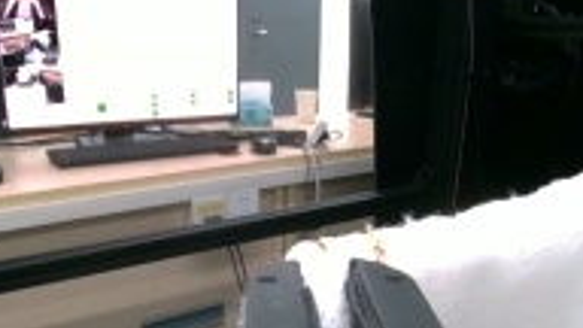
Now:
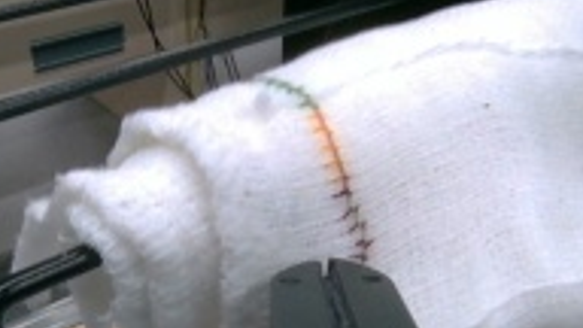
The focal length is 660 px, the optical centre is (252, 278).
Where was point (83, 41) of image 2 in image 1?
[188, 317]
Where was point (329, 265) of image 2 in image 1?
moved
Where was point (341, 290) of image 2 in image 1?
on the gripper
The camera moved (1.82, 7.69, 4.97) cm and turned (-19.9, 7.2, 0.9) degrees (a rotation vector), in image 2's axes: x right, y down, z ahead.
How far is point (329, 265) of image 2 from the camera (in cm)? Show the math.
Match in image 1: it moved, so can't triangulate
Estimated depth ≈ 11.0 cm
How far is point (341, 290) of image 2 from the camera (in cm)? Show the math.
Match in image 1: it moves with the camera, so can't triangulate
Estimated depth ≈ 9.4 cm
